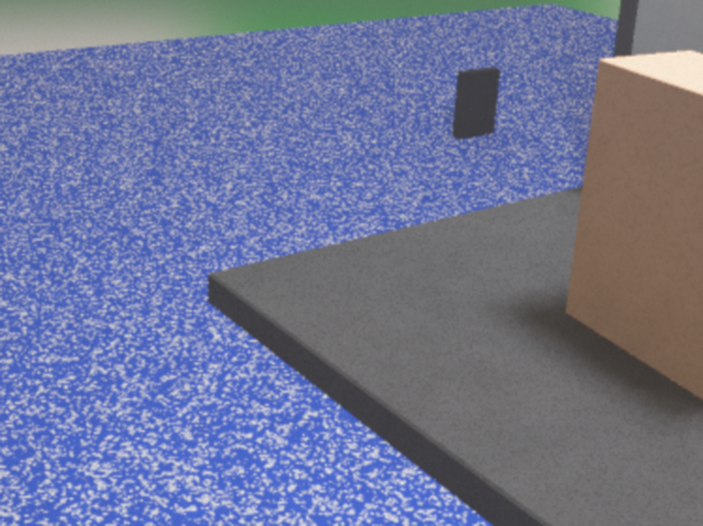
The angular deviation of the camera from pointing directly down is 66 degrees.
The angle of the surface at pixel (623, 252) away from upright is 0 degrees.
